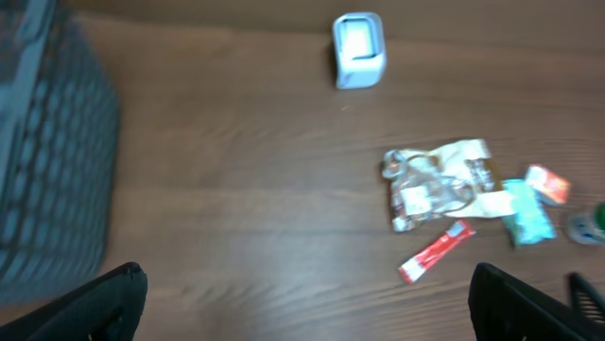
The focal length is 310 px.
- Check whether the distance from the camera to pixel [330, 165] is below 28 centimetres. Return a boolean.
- false
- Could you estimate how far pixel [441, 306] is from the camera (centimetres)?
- Around 51.2 centimetres.
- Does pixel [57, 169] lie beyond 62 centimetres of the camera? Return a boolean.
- false
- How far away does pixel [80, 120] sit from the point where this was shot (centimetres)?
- Estimated at 41.8 centimetres.
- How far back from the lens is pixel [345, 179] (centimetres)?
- Somewhere near 57.3 centimetres.
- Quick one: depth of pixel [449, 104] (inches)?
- It's 26.1 inches away.
